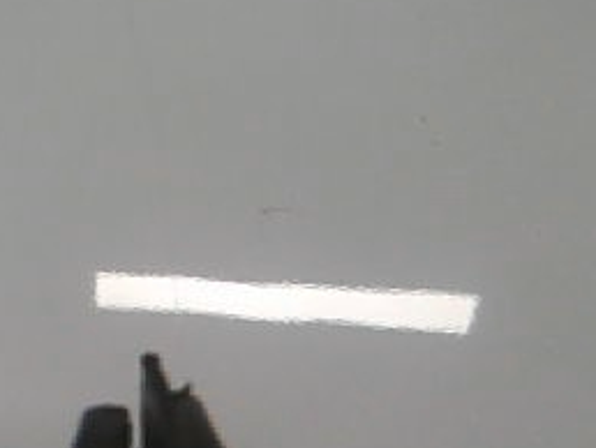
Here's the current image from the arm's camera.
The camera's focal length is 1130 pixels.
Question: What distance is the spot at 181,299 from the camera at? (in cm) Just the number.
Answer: 33.9

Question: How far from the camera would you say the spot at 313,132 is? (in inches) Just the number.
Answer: 13.7

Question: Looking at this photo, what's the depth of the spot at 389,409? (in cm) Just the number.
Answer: 34.0

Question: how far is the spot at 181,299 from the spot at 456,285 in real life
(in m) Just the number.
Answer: 0.080

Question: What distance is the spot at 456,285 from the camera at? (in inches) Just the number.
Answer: 13.6

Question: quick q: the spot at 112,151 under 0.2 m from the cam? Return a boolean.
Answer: false

